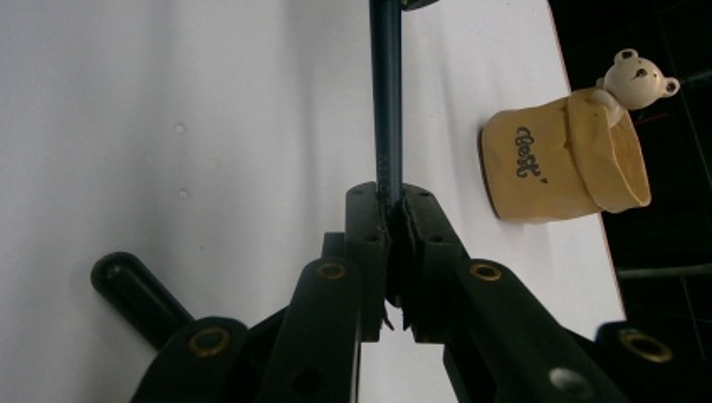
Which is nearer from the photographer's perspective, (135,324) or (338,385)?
(338,385)

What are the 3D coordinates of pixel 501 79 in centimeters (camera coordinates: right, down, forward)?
(12.5, -10.4, 31.1)

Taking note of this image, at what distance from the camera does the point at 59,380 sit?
0.09 m

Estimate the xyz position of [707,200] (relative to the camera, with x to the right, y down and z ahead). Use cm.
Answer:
(83.3, -0.2, 85.7)

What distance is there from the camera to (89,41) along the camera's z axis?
0.354ft

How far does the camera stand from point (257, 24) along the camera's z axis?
0.15 meters

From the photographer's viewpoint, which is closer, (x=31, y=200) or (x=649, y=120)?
(x=31, y=200)

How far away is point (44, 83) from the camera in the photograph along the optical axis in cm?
9.8

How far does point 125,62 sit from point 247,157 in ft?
0.15

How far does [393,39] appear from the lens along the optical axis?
7.5 cm

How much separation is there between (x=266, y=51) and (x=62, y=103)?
76mm

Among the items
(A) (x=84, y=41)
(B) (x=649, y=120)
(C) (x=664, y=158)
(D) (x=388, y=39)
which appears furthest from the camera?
(B) (x=649, y=120)

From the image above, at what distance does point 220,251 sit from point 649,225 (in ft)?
6.09

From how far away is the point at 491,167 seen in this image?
0.24 meters

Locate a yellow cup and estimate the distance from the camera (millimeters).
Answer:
[563,165], 209 millimeters

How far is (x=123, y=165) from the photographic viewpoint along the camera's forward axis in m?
0.11

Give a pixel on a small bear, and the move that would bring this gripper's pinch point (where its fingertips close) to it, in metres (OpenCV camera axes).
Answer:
(635,78), offset (0.136, -0.070, 0.074)

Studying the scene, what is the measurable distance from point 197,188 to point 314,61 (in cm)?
8.5

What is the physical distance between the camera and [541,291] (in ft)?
0.88
